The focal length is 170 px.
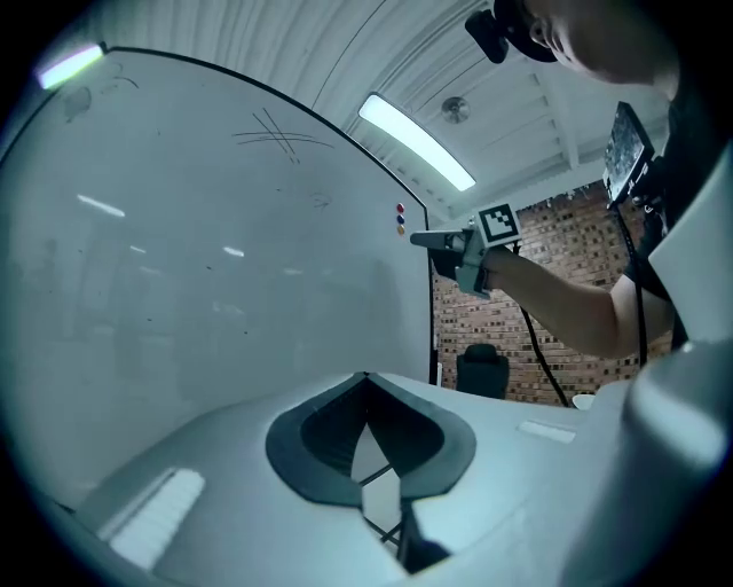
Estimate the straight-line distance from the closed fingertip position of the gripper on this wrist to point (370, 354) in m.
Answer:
0.258

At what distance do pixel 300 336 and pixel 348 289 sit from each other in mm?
129

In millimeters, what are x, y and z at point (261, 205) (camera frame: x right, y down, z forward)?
(-166, -135, 233)

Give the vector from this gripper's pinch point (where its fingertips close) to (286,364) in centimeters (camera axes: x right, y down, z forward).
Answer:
(-12.8, 5.7, 12.5)

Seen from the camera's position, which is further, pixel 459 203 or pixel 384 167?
pixel 459 203

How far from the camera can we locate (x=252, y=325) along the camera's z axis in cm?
21.0

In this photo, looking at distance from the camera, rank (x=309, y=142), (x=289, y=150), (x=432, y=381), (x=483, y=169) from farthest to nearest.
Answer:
(x=483, y=169) → (x=432, y=381) → (x=309, y=142) → (x=289, y=150)

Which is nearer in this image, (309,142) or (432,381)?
(309,142)

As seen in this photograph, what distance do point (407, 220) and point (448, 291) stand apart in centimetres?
181.8

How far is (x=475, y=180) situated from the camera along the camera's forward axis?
1.252 meters

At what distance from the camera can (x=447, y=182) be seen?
1794mm

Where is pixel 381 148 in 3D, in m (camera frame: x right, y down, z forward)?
(0.148, -1.420, 1.439)

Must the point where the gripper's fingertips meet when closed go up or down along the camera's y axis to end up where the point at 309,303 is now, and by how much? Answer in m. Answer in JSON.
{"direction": "up", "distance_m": 0.033}

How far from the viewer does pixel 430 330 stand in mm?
552

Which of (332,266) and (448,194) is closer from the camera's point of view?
(332,266)

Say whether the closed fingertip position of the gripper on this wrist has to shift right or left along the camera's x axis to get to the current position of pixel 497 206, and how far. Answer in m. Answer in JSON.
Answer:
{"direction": "right", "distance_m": 0.190}

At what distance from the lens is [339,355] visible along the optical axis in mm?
303

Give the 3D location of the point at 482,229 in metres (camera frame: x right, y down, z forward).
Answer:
(0.175, -0.093, 0.227)

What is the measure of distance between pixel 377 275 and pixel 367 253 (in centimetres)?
5.6

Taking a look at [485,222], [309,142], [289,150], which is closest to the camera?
[485,222]

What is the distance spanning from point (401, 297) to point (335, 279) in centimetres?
21.1

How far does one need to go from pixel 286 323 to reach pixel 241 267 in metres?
0.105

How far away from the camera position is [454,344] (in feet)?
6.217

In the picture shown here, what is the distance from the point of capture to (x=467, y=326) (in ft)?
5.896

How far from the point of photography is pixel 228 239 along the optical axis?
0.197 meters

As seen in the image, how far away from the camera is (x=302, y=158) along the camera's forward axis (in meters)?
0.291

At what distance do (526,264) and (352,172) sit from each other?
0.423m
